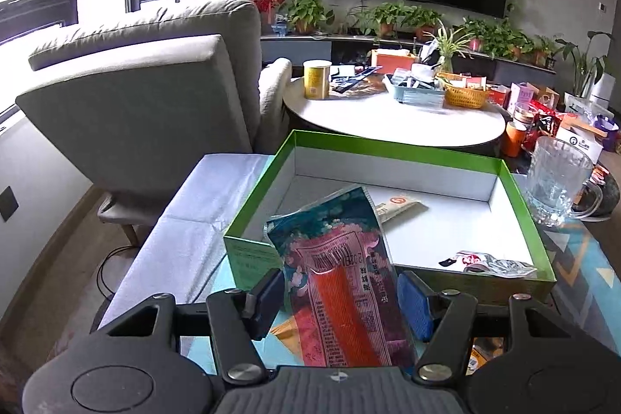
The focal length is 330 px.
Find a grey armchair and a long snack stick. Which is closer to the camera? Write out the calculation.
Grey armchair: at (135, 97), depth ≈ 51.0 cm
Long snack stick: at (333, 285), depth ≈ 14.0 cm
Depths: 14.0 < 51.0
Answer: long snack stick
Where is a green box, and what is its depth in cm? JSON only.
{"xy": [473, 209], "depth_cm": 40.6}
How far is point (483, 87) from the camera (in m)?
0.98
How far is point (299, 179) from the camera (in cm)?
43.7
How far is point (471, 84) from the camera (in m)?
1.01
